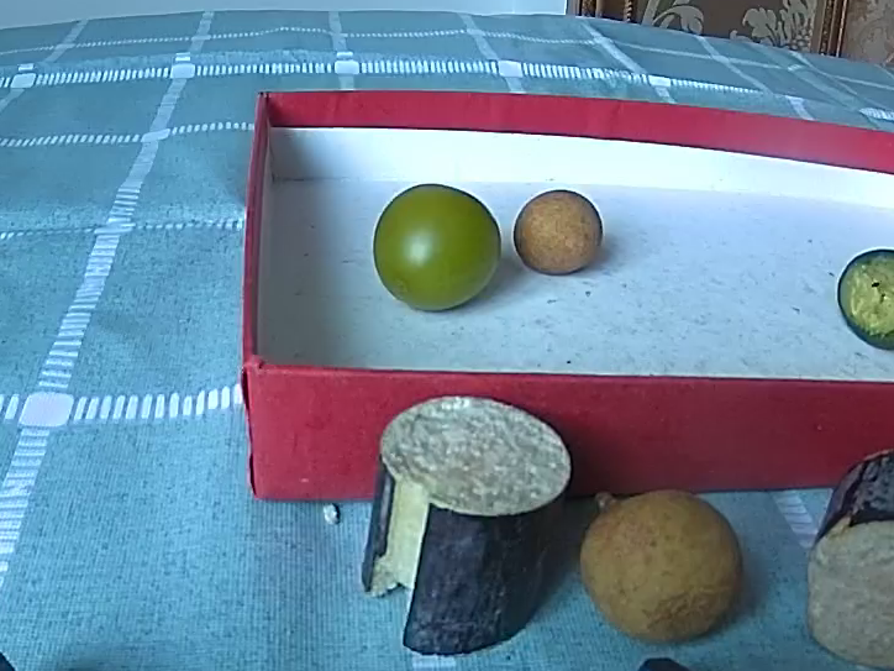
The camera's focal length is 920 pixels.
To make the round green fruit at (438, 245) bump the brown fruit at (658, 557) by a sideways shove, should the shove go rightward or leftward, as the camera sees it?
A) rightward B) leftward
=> A) rightward
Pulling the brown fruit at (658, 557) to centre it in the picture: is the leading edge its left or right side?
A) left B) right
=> A) left
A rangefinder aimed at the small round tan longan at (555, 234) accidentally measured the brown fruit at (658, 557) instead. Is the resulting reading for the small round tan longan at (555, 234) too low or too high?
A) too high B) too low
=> B) too low
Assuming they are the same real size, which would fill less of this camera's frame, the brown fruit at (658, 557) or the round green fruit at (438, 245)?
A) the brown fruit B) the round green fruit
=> B) the round green fruit
